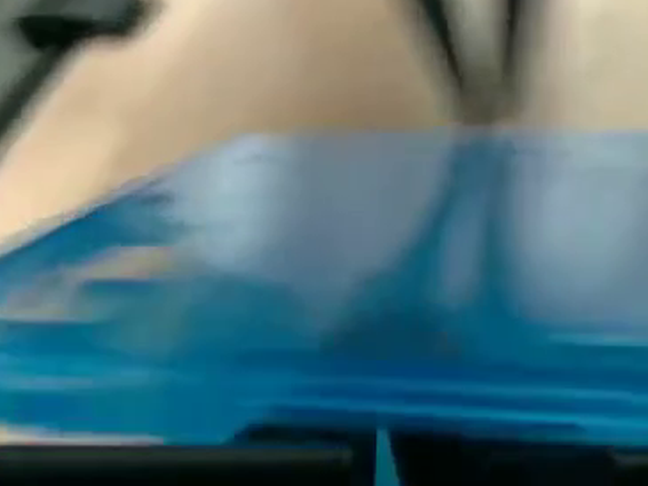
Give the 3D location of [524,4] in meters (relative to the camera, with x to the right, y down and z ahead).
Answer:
(0.050, -0.060, 0.143)

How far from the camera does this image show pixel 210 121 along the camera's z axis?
190 mm

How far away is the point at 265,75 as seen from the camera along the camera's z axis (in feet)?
0.656

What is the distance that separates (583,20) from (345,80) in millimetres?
87

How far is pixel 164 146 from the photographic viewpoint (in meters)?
0.186

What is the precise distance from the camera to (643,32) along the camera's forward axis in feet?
0.629

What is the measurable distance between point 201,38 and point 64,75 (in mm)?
53

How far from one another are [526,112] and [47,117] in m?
0.161

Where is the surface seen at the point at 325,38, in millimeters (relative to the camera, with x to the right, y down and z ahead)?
(1, -74, 207)

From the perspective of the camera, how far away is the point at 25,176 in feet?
0.612

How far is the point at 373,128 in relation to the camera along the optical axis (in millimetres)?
181

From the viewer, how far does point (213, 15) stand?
0.730ft

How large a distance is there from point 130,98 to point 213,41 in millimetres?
38

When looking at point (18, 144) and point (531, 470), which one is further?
point (18, 144)

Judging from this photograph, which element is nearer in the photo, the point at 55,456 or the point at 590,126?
the point at 55,456

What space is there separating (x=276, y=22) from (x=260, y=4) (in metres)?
0.014

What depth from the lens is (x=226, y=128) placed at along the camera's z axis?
0.616 ft

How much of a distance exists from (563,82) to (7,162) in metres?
0.184

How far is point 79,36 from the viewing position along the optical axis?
22.7 centimetres

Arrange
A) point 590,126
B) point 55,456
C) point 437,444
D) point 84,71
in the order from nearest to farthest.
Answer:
point 55,456 → point 437,444 → point 590,126 → point 84,71

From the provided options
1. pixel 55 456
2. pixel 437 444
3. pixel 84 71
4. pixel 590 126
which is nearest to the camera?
pixel 55 456

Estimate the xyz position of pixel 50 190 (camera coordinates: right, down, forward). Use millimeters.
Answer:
(-86, -16, 181)

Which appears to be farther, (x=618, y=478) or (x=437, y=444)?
(x=437, y=444)
